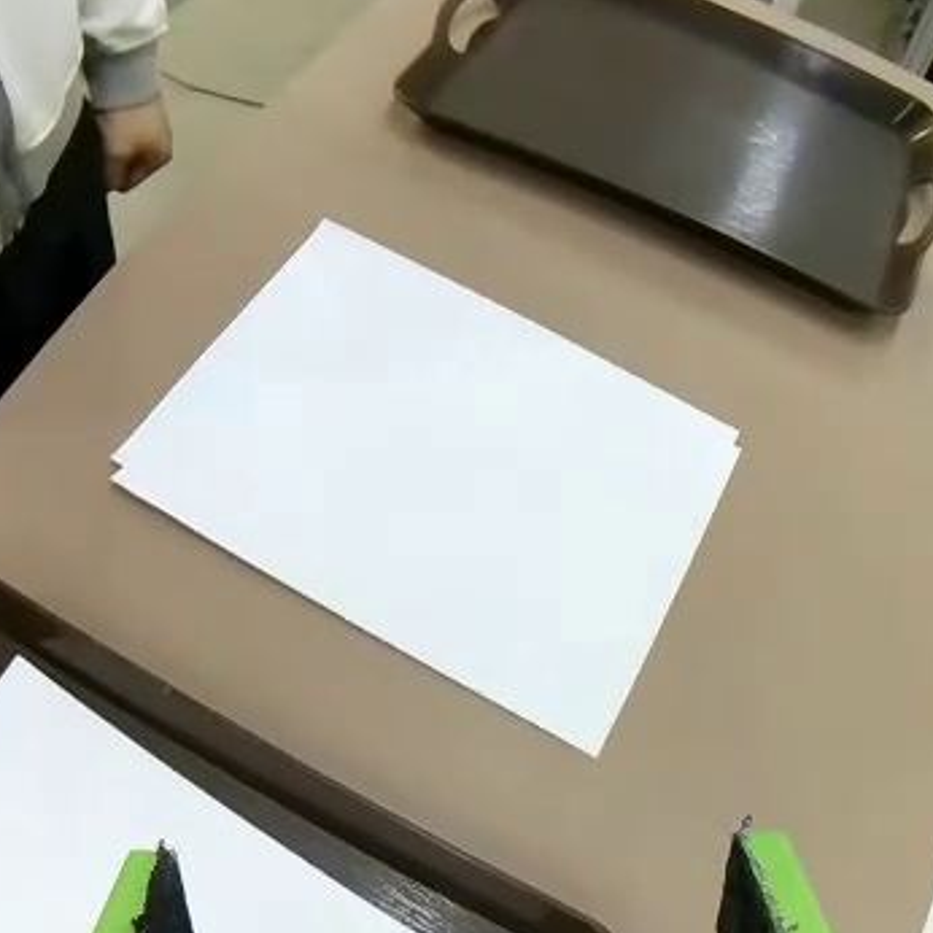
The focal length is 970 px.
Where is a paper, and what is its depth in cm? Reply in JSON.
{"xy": [427, 462], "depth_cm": 53.8}
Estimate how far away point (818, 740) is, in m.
0.489
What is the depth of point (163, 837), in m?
0.436
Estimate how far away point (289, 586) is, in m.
0.500
